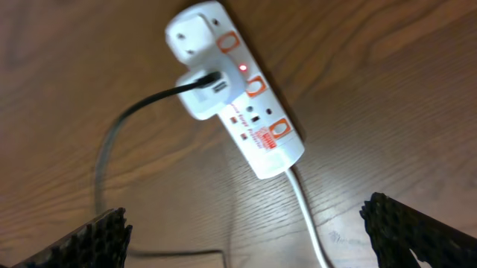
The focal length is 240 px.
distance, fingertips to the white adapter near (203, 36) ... 20.8 centimeters
